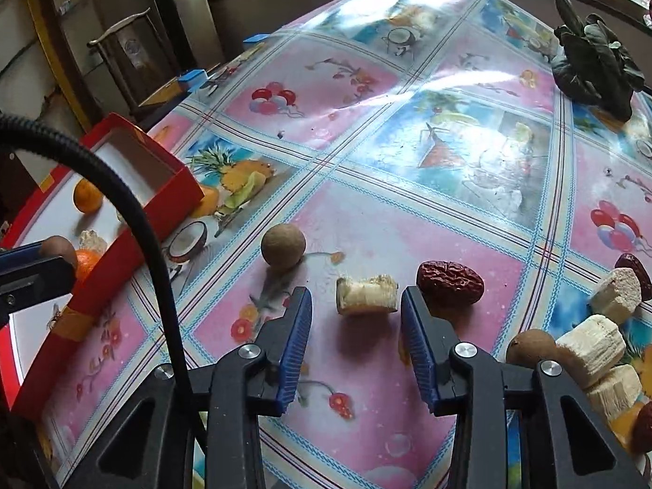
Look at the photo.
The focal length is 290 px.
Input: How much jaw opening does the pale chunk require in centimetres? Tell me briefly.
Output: That'd be about 1.4 cm.
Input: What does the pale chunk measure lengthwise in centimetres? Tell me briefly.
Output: I make the pale chunk about 2.5 cm.
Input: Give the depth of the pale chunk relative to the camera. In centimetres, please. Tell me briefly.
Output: Approximately 11.4 cm.
